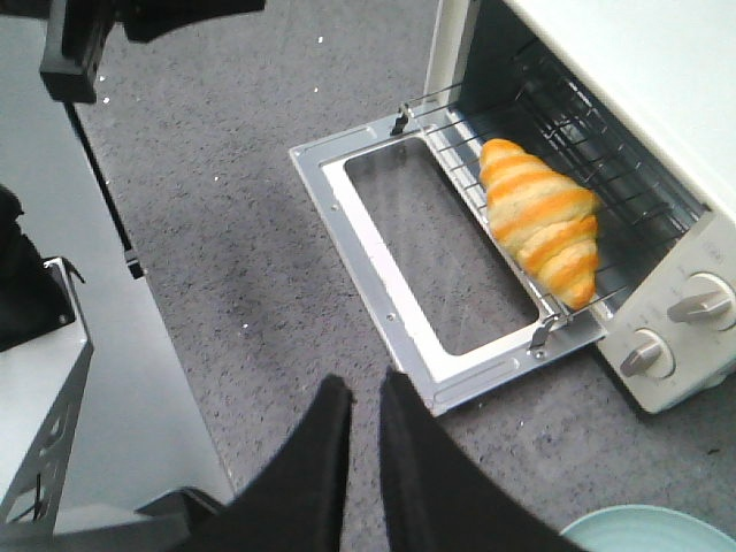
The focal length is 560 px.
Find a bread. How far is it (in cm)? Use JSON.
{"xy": [543, 221], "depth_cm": 40.3}
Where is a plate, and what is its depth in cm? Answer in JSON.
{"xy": [633, 528], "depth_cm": 39.2}
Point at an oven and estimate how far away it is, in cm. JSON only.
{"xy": [668, 278], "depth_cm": 35.5}
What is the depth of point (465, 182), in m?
0.52
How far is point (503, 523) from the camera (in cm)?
6.6
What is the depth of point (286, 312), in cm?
48.4
